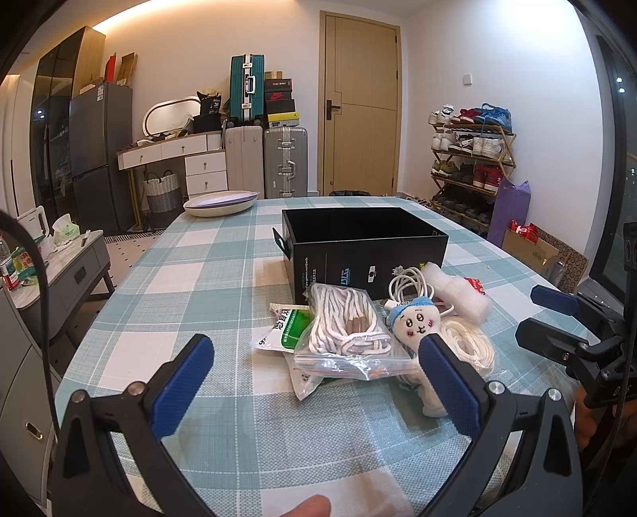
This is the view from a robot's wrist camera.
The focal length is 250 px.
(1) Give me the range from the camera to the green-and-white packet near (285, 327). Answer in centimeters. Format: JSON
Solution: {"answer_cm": 19.5}
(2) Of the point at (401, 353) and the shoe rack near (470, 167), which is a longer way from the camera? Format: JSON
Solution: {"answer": "shoe rack near (470, 167)"}
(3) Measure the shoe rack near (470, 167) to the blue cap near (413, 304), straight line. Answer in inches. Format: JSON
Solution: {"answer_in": 68.9}
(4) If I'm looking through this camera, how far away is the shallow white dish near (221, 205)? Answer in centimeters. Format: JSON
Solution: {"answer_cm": 49.9}
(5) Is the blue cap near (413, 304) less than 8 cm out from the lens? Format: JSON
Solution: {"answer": false}
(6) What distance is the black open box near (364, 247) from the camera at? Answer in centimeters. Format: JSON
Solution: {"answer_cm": 23.1}
